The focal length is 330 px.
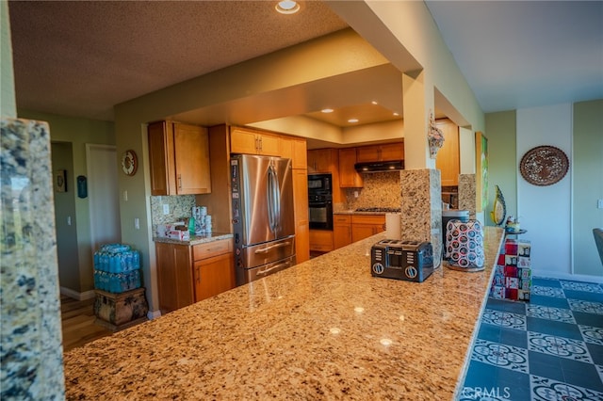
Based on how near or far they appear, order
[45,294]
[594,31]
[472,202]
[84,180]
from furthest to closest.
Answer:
[84,180]
[472,202]
[594,31]
[45,294]

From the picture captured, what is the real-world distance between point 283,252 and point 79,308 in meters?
2.60

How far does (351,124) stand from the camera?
524cm

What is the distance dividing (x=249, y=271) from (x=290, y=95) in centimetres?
191

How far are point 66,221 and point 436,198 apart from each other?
182 inches

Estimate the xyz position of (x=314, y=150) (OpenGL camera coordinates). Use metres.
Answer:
(0.24, 0.94, -6.11)

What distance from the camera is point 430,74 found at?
1.91 m

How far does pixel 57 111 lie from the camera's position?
12.3ft

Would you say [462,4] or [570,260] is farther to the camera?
[570,260]

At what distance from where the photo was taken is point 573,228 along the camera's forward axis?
4.48m

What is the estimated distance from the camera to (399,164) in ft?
17.5

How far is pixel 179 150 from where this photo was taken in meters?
3.33

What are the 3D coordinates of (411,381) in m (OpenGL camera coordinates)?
(0.25, -0.42, -0.75)

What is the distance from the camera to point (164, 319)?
3.81ft

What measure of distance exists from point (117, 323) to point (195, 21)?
2.94 metres

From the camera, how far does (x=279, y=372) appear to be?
80 centimetres

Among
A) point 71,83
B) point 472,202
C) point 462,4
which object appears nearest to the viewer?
point 462,4

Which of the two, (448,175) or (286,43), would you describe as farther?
(448,175)

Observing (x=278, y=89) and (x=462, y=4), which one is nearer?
(x=462, y=4)

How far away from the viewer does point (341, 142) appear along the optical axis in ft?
17.9

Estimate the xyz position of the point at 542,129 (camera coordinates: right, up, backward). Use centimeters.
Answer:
(341, 101, -462)

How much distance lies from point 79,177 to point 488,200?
5750 mm

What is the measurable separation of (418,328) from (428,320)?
0.08m
